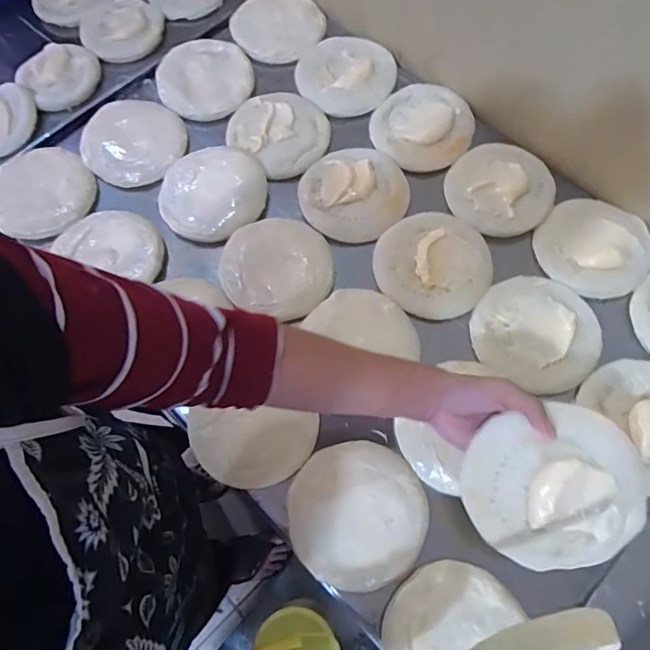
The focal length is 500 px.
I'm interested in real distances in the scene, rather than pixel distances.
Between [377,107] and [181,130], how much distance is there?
0.988 ft

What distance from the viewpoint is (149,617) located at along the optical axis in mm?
386

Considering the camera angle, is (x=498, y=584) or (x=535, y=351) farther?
(x=535, y=351)

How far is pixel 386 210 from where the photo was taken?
0.680 meters

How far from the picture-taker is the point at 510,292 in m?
0.628

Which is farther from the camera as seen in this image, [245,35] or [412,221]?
[245,35]

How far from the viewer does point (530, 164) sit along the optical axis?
68.5 centimetres

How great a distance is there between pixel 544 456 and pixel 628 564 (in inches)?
8.38

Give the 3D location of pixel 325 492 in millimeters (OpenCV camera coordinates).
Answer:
(1, 180, 531)

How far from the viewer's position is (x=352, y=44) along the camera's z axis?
0.797 m

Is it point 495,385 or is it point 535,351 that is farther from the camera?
point 535,351

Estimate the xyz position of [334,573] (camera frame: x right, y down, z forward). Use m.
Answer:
(0.010, 0.255, 0.507)

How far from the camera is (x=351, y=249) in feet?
2.208

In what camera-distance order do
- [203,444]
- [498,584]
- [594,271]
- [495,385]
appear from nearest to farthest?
[495,385], [498,584], [203,444], [594,271]

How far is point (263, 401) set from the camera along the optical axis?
0.427 meters

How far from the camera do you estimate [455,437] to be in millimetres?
483

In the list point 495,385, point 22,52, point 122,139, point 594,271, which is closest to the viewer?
point 495,385

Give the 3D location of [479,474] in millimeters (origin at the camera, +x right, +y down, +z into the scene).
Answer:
(143, 138, 458)

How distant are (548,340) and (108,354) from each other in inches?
19.68

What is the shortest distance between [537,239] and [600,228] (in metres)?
0.080

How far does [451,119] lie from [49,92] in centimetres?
70.4

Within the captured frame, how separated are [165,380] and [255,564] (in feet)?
3.330

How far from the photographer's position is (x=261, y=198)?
696 mm
